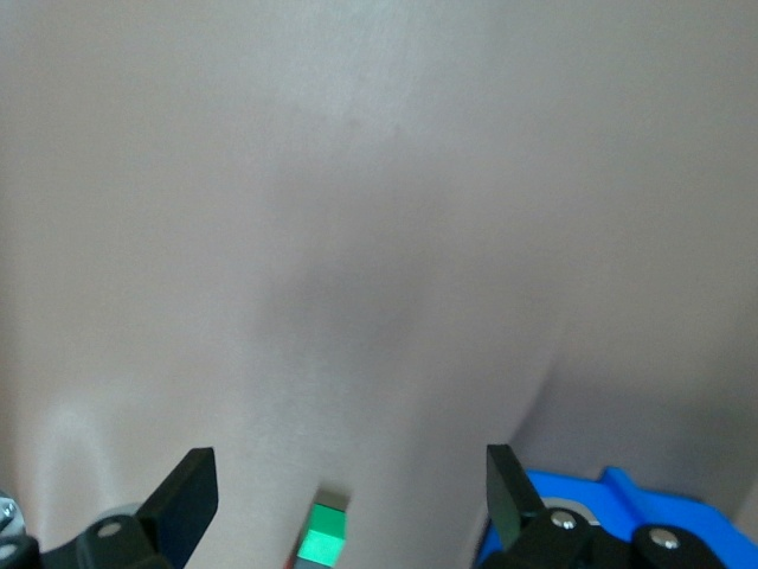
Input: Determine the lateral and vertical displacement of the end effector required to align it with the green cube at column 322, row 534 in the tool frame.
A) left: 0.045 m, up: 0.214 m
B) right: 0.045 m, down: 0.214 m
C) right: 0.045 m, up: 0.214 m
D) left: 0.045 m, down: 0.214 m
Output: D
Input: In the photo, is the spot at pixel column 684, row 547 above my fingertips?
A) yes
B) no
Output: B
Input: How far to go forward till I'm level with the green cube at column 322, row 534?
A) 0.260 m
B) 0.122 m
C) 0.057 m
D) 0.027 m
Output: A
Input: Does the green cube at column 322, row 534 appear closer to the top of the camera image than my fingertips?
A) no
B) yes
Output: A
